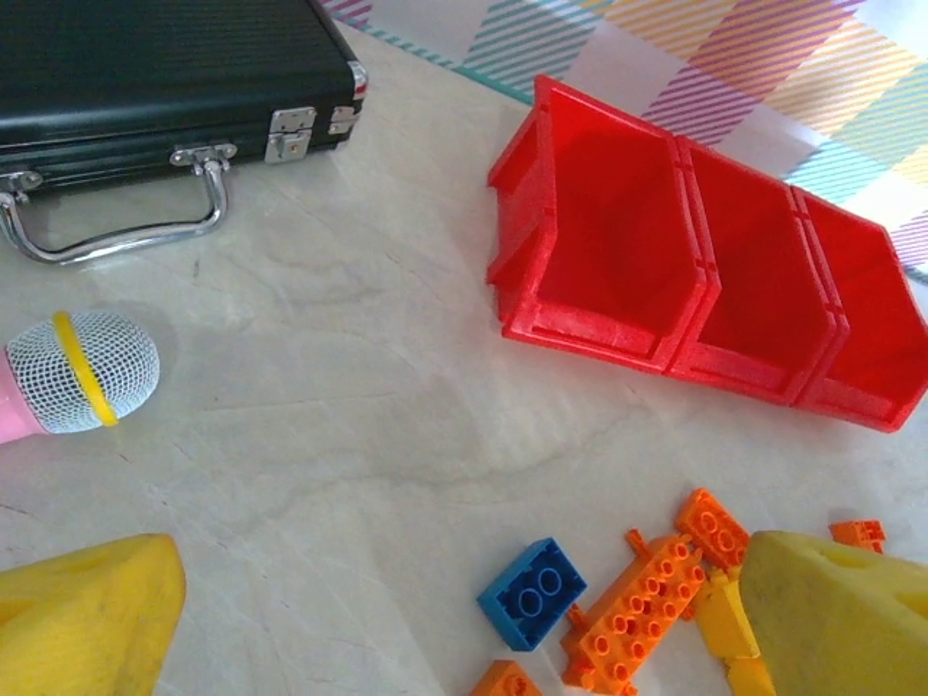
Work out how long the blue brick at <532, 593> is. Use millimetres. Roughly is fine. Digits only.
51
Does the blue brick at <532, 593> measure wider than 20 mm across?
Yes.
Depth check: which is nearer the camera, the blue brick at <532, 593> or the orange brick at <717, 532>?
blue brick
